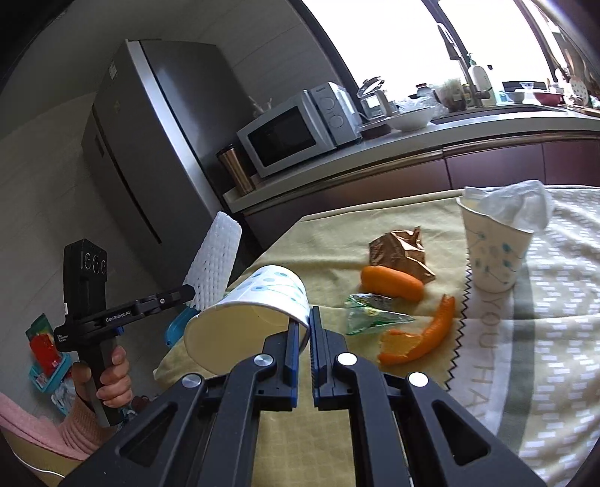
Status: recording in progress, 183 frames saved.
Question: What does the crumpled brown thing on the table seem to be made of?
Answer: It looks like shiny foil or a similar metallic wrapping.

Question: Compare the point at 174,178 with the green wrapper at pixel 371,312: which one is closer to the camera?
Answer: The green wrapper at pixel 371,312.

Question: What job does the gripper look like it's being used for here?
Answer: It seems to be picking up a paper cup while clearing rubbish off the table.

Question: Judge whether the point at 291,209 lies more than 100 centimetres away from the camera.
Answer: Nope.

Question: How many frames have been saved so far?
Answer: 183 frames.

Question: In this picture, how far from the camera is the crumpled brown wrapper at pixel 401,252? Measure in cm.
Answer: 23.5 centimetres.

Question: Say the depth of the fridge at pixel 150,157. Measure in cm.
Answer: 72.4 centimetres.

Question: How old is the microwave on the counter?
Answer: The photo can't show its age.

